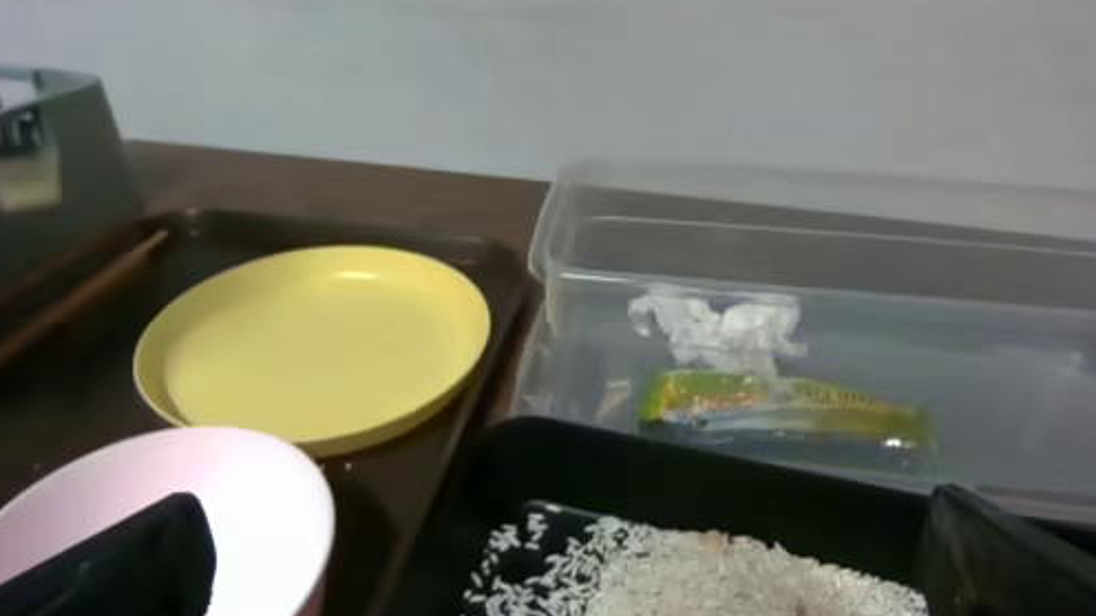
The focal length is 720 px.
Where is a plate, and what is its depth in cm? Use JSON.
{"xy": [319, 347], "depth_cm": 40.2}
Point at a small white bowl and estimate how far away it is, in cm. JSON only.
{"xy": [255, 482], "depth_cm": 27.0}
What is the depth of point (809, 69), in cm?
52.6
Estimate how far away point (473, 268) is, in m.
0.483
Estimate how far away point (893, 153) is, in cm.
54.2
